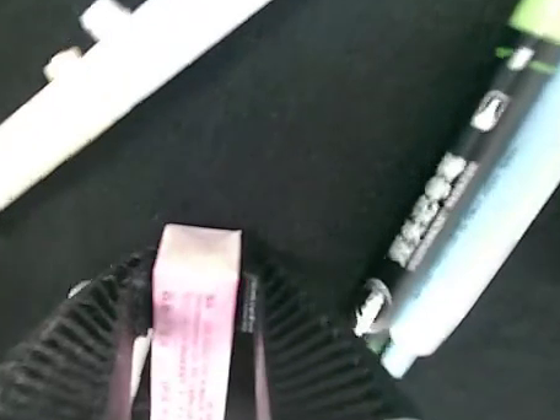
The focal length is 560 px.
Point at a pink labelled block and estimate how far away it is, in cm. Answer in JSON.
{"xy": [193, 359], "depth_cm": 12.3}
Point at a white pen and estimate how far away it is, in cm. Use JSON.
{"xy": [132, 79], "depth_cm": 9.8}
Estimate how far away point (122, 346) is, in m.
0.10
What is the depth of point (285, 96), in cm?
10.6
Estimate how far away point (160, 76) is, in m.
0.10
